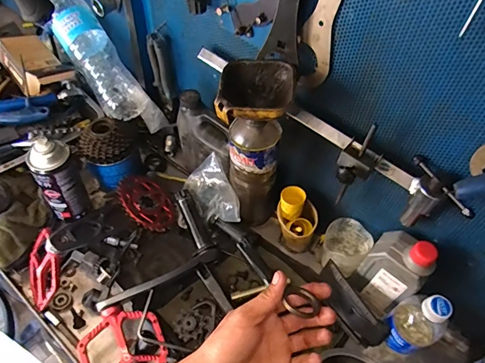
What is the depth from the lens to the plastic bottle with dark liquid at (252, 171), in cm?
63.4
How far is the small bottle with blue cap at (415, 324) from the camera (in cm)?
54.9
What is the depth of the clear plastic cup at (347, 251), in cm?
64.2
